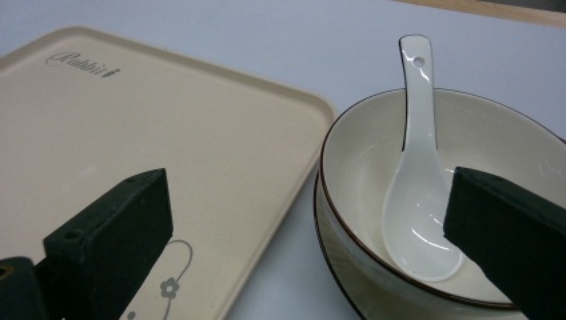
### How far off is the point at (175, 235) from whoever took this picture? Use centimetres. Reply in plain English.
The estimated depth of the point at (175, 235) from the camera is 18.9 cm.

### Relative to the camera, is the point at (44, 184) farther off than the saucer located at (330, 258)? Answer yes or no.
yes

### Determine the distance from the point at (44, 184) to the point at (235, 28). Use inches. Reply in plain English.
Straight-line distance, the point at (44, 184) to the point at (235, 28): 10.2 in.

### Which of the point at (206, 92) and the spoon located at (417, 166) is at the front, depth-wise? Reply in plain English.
In the comparison between the point at (206, 92) and the spoon located at (417, 166), the closer to the camera is the spoon located at (417, 166).

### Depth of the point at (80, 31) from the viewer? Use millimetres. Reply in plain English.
The point at (80, 31) sits 361 mm from the camera.

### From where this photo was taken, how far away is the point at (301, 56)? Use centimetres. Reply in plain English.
The depth of the point at (301, 56) is 31.2 cm.

